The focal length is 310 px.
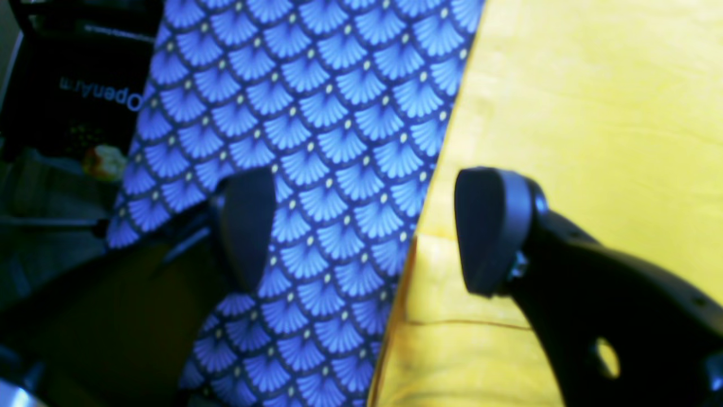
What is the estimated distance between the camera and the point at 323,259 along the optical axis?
0.661ft

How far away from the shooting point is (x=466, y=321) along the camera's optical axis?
0.602ft

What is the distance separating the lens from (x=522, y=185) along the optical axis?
0.076 m

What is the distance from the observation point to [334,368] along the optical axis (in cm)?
20.1

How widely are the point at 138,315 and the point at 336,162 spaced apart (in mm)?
152

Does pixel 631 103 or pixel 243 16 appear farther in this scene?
pixel 243 16

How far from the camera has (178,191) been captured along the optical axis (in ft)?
0.699

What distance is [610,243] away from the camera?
17.7 centimetres

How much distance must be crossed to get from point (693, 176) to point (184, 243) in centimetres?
25.0

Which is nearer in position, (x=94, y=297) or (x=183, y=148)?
(x=94, y=297)

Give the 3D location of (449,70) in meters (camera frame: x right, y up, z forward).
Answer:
(0.051, 0.085, 0.192)

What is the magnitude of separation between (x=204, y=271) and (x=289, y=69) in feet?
0.553

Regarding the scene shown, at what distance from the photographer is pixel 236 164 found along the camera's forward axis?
0.209 m

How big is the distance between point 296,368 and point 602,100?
0.251 meters

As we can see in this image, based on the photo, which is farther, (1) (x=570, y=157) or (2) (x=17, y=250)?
(2) (x=17, y=250)

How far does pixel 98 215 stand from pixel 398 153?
127.2cm

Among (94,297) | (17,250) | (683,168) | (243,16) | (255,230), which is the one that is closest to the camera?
(94,297)

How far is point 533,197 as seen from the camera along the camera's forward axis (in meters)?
0.075

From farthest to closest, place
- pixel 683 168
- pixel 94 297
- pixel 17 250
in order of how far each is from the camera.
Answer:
pixel 17 250, pixel 683 168, pixel 94 297

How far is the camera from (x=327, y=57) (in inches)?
7.94

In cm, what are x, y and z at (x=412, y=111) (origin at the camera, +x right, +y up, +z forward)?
(2.9, 6.0, 19.4)

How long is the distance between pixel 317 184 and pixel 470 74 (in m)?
0.118

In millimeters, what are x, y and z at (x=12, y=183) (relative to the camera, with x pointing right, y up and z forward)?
(-1295, 84, 1091)
